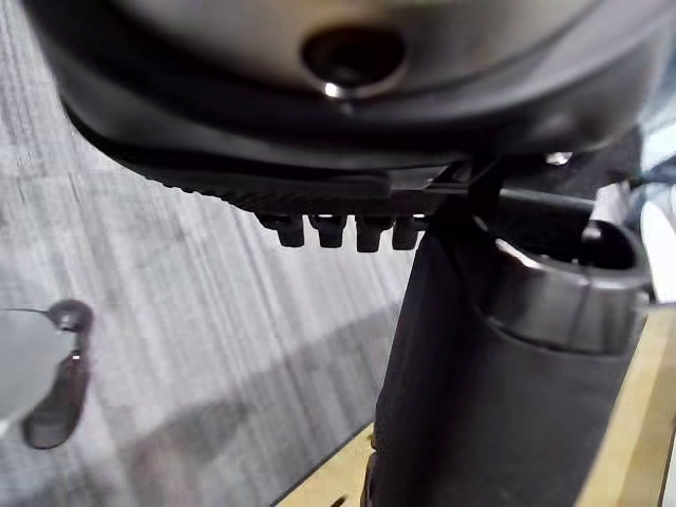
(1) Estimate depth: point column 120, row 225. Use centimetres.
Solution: 53.3 centimetres
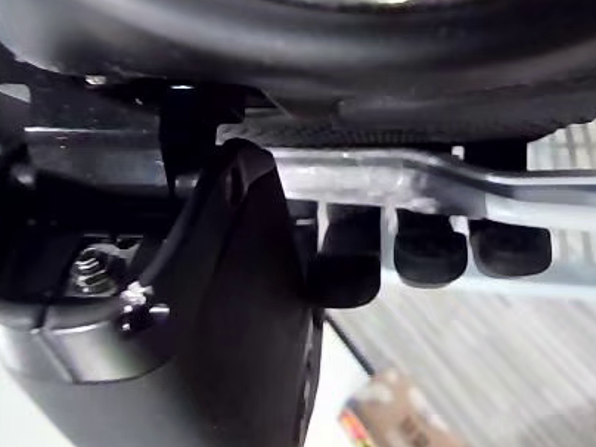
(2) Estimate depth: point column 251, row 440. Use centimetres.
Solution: 7.8 centimetres
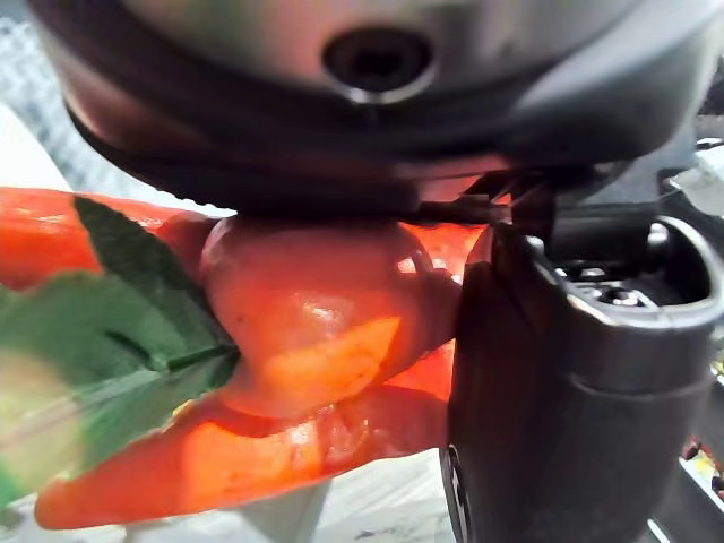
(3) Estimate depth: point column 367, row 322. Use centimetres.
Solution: 7.0 centimetres
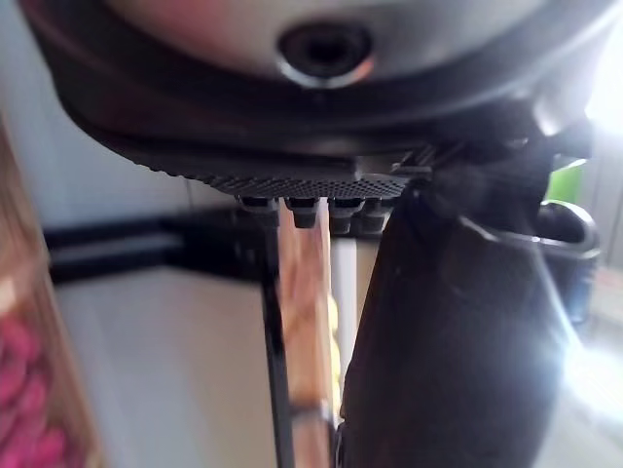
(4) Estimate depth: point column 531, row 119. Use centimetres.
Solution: 4.6 centimetres
